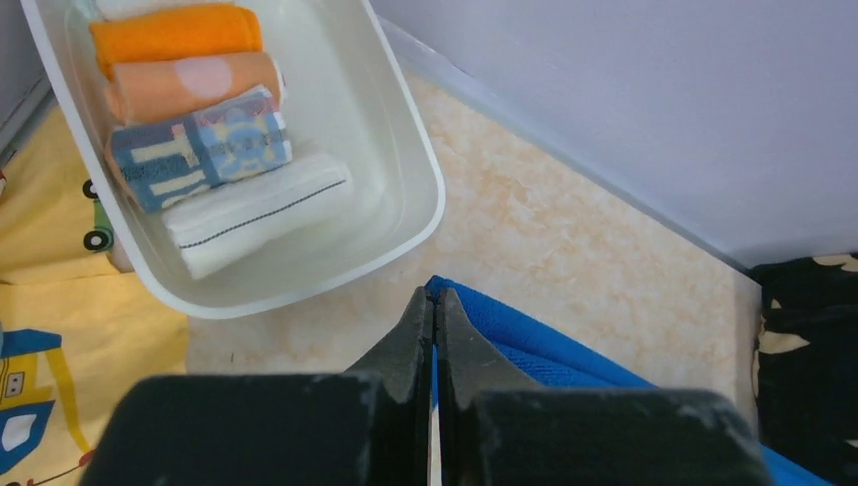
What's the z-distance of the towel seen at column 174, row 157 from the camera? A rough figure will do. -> Around 14 in
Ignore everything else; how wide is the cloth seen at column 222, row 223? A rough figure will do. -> Around 2 in
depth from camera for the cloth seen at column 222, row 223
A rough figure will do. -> Around 14 in
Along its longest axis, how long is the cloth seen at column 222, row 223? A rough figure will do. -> Around 6 in
